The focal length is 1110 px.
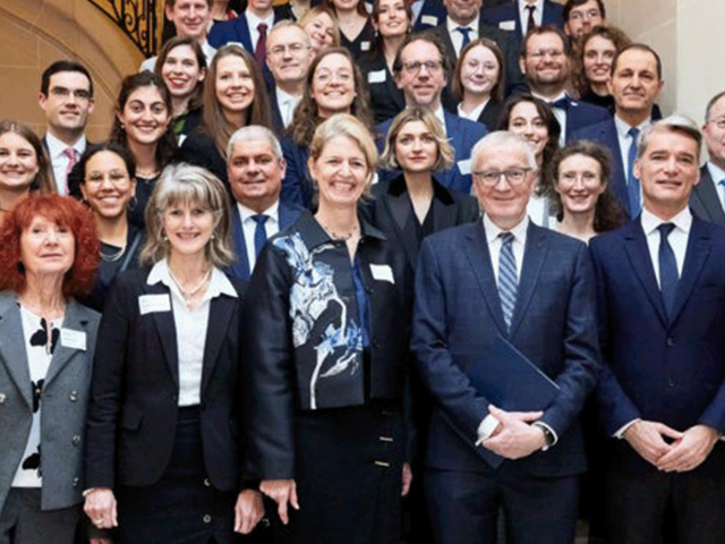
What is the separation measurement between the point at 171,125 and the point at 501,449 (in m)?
2.01

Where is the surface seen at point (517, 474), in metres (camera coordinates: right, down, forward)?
(0.45, 0.59, 3.23)

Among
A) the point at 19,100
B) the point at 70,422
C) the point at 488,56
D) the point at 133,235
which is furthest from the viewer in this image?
the point at 19,100

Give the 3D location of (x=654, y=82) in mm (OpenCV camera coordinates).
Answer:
(1216, -789, 4653)

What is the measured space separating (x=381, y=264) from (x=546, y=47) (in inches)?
84.7

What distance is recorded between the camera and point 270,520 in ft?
10.7

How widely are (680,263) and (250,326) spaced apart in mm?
1321

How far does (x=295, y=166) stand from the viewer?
4207 millimetres

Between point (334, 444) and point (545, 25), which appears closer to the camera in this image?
point (334, 444)

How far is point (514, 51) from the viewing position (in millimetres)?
6094

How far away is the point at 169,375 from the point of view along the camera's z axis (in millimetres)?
3125

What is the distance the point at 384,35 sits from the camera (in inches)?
221

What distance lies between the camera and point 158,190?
3.22 metres

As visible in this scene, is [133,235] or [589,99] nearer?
[133,235]

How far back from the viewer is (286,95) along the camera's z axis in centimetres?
483

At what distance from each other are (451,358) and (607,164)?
1066 mm

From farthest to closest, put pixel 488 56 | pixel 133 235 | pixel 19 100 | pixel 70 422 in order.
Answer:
pixel 19 100 > pixel 488 56 > pixel 133 235 > pixel 70 422

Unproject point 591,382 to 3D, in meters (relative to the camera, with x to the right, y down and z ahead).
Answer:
(0.67, 0.32, 3.22)

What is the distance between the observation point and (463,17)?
609cm

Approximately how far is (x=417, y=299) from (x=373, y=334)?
218 mm

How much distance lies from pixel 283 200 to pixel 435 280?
910mm

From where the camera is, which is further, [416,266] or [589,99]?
[589,99]

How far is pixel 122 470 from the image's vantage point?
3124 mm
